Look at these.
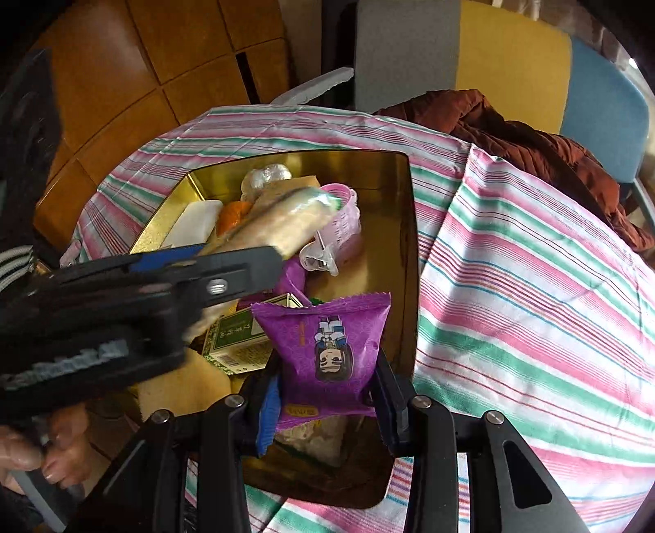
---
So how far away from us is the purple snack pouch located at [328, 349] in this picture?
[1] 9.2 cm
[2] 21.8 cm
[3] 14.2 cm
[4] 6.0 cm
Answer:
1
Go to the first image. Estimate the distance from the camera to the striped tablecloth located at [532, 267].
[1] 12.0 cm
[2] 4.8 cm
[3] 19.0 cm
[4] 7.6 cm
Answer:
3
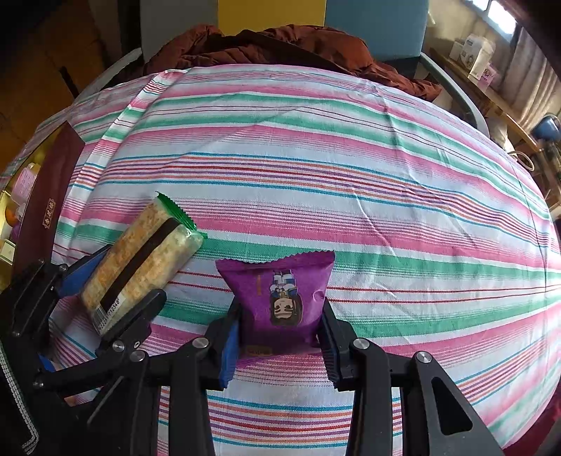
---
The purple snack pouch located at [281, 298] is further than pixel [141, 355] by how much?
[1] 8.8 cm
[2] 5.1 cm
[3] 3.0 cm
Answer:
3
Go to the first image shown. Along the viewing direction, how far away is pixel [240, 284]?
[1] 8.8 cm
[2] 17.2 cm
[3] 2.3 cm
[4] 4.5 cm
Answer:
1
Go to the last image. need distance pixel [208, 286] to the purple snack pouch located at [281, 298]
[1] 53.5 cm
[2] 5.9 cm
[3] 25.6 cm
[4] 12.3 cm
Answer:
2
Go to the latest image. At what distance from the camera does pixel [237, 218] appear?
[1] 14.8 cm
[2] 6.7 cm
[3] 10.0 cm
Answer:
1
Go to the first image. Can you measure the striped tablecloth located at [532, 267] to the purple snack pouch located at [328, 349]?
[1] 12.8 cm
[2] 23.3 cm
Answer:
2
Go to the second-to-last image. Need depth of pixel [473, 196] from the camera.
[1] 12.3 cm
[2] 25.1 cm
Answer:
2
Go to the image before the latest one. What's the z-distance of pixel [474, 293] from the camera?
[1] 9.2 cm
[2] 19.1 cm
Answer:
2
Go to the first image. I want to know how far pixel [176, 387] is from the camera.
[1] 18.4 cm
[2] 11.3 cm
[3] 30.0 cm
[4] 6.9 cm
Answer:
2
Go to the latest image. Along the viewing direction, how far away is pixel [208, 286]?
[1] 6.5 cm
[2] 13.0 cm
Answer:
2
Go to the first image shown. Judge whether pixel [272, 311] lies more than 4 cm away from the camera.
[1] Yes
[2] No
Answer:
1
